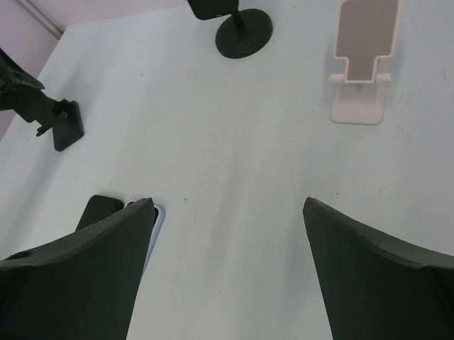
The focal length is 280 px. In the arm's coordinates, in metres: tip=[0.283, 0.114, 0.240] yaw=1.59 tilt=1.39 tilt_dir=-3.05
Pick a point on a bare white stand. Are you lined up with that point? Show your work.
Bare white stand: at (366, 49)
Spot straight below the gripper: (295, 266)
Error right in the picture: about 0.121 m
Error up in the picture: about 0.220 m
Picture right, in the arm's axes = (cos(yaw), sin(yaw)) = (cos(1.59), sin(1.59)) = (-0.019, 1.000)
Picture up, in the arm's axes = (-sin(yaw), cos(yaw)) = (-1.000, -0.019)
Move = error right * picture right + error up * picture up = 0.121 * (-0.019, 1.000) + 0.220 * (-1.000, -0.019) = (-0.222, 0.117) m
Goal = tip + move = (0.283, 0.114) + (-0.222, 0.117) = (0.061, 0.231) m
Distance to move = sqrt((-0.222)^2 + 0.117^2) = 0.251 m
Lined up (within 0.02 m)? 0.251 >= 0.02, so no
